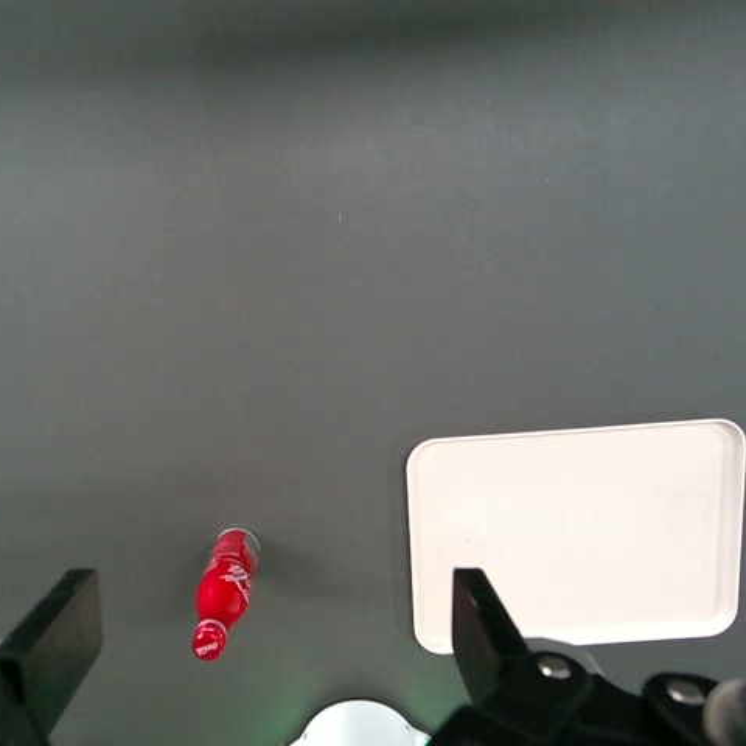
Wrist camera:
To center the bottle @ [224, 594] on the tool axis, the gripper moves 7.1 centimeters to the left and 20.9 centimeters down.
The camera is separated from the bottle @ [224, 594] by 56.9 centimeters.
